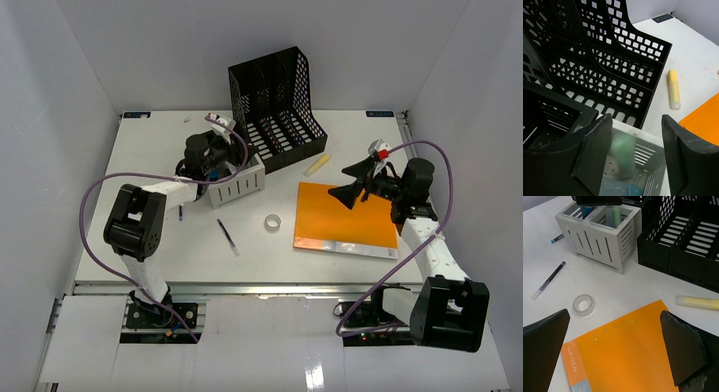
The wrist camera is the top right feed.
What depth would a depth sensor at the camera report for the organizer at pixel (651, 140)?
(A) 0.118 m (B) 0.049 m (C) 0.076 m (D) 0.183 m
D
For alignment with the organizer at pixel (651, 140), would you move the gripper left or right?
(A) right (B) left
A
